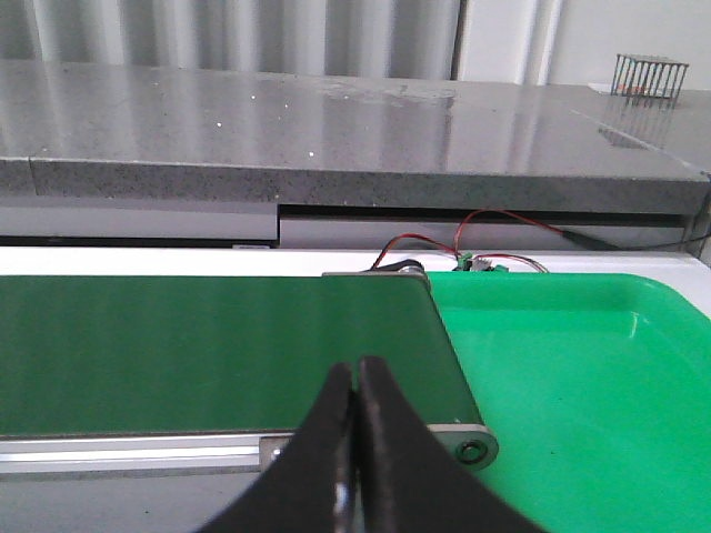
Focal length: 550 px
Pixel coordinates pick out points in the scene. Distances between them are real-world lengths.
A straight line from pixel (x=558, y=423) to pixel (x=37, y=309) would be 33.5cm long.
Between pixel (x=37, y=309) and pixel (x=654, y=193), the one that lies farther from the camera is pixel (x=654, y=193).
From where the picture was taken, pixel (x=558, y=423) is about 35.9cm away.
Comparing pixel (x=503, y=279) with pixel (x=506, y=454), the nearer to the camera is pixel (x=506, y=454).
The vector from pixel (x=503, y=279) to pixel (x=654, y=193) has a length of 21.7cm.
Seen from the camera, pixel (x=47, y=199) lies at a depth of 51.8cm.
In camera coordinates, pixel (x=406, y=518) has a depth of 6.2cm.
The vector from pixel (x=506, y=454) to pixel (x=47, y=199) has a length of 45.5cm.
